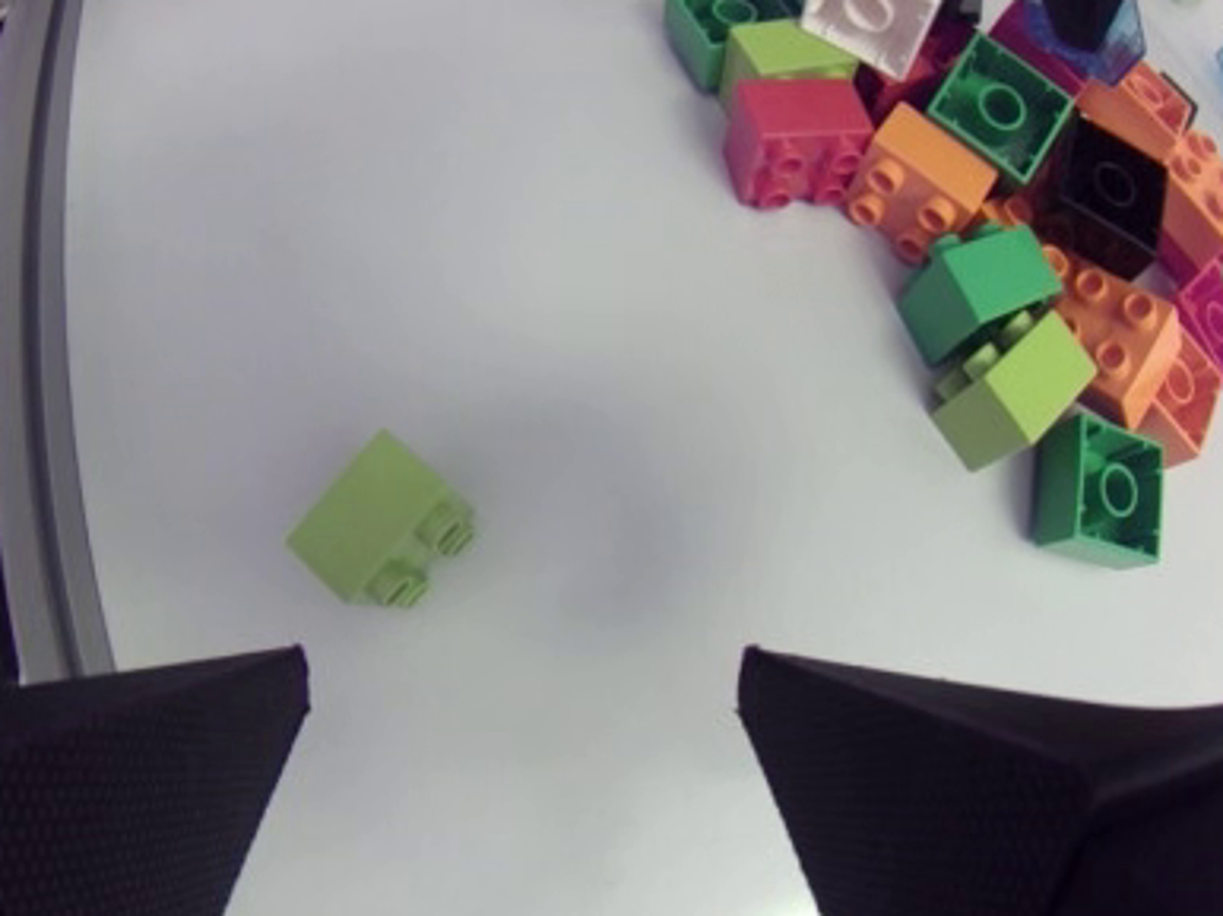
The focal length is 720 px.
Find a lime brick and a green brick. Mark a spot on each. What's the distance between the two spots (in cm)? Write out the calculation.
Lime brick: pixel (1015, 385), depth: about 13.3 cm
Green brick: pixel (388, 518), depth: about 14.0 cm
Gap in the image plane: about 13.8 cm
Depth gap = 14.0 - 13.3 = 0.7 cm
Total distance = sqrt(gap in the image plane^2 + depth gap^2) = sqrt(13.8^2 + 0.7^2) = 13.8 cm
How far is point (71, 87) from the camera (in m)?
0.224
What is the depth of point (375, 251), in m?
0.189
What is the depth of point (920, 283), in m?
0.155
